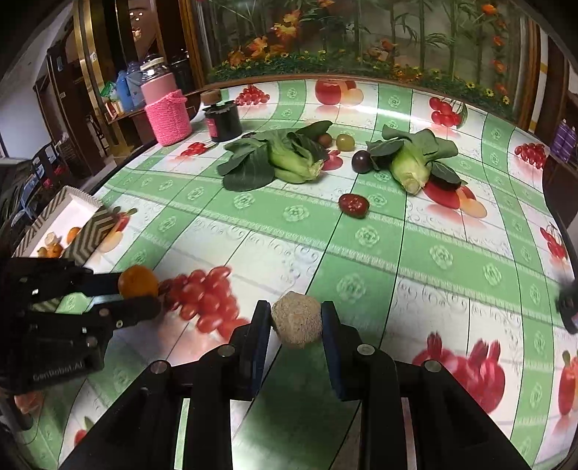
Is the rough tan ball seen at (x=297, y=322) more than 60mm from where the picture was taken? yes
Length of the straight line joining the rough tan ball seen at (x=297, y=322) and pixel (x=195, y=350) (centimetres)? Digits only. 8.0
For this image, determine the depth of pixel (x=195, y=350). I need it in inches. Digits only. 5.1
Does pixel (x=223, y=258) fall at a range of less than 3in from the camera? no
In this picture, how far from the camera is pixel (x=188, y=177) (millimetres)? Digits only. 279
